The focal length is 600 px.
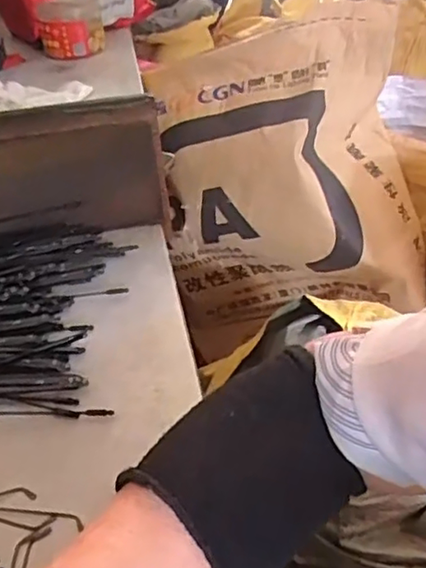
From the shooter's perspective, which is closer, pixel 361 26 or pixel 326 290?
pixel 361 26

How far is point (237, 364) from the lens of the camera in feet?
2.296

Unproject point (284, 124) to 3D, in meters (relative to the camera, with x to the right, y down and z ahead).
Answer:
(0.098, -0.219, 0.798)

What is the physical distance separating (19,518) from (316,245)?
619 mm

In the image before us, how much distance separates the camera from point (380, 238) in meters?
0.873

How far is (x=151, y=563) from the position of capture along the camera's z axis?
0.817ft

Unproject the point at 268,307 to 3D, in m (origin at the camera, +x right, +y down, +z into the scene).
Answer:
(0.097, 0.037, 1.044)

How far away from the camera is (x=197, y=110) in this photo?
864 millimetres

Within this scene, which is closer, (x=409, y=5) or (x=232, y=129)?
(x=232, y=129)

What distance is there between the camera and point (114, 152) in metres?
0.513

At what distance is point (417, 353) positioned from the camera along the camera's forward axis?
261mm

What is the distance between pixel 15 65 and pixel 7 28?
126 millimetres

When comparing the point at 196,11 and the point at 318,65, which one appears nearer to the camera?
the point at 318,65

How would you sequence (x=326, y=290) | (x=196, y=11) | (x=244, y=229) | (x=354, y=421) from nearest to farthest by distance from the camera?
(x=354, y=421), (x=244, y=229), (x=326, y=290), (x=196, y=11)

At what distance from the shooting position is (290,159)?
0.803 meters

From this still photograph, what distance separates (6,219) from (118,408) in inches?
8.90

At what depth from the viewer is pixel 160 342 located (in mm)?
434

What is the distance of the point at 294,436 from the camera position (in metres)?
0.297

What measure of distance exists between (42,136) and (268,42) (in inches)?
16.51

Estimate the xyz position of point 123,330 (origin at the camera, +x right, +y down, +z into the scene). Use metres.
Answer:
(-0.064, 0.032, 0.443)

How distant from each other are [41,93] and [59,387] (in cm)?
48.3

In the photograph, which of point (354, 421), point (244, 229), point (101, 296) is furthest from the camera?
point (244, 229)

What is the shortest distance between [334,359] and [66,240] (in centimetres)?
28.8
